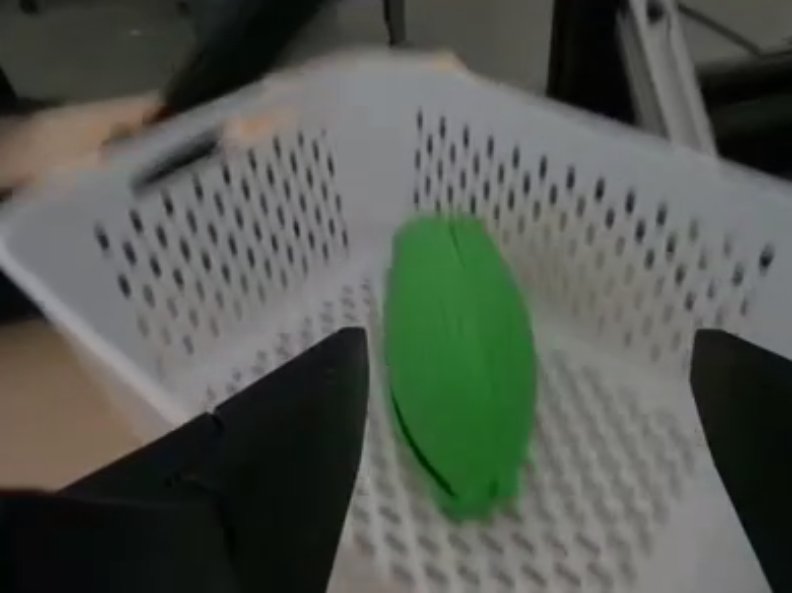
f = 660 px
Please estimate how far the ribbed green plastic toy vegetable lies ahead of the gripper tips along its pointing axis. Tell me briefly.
7.3 centimeters or so.
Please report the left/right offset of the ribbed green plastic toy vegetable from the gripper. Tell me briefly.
Probably 1.4 centimeters left.
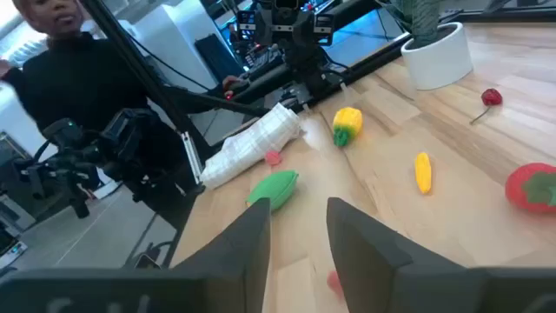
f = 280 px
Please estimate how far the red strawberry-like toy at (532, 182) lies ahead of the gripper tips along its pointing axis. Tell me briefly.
9.7 centimeters or so.
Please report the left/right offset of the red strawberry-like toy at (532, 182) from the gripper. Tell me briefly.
Probably 18.5 centimeters right.
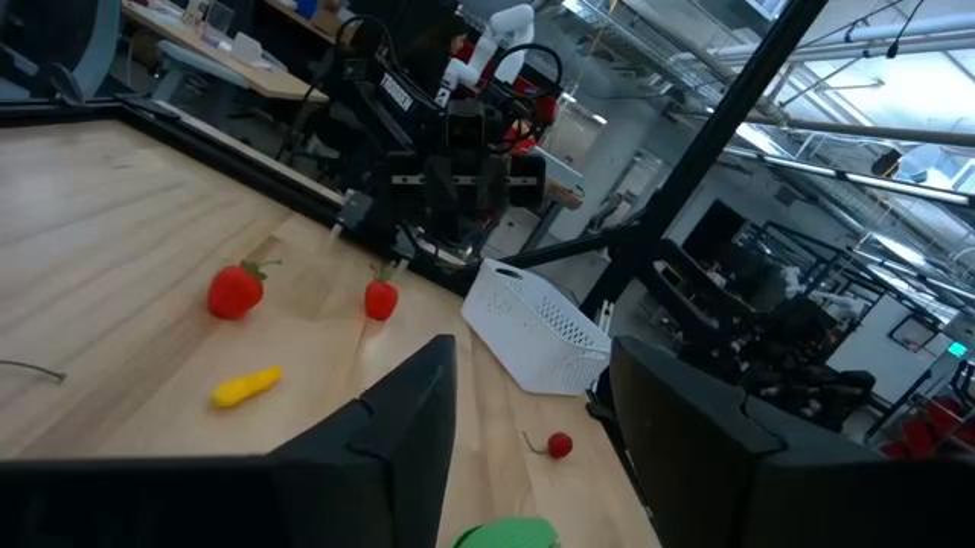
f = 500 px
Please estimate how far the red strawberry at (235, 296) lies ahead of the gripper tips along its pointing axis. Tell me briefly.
28.2 centimeters or so.
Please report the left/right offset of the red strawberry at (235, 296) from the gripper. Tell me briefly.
Probably 22.4 centimeters left.
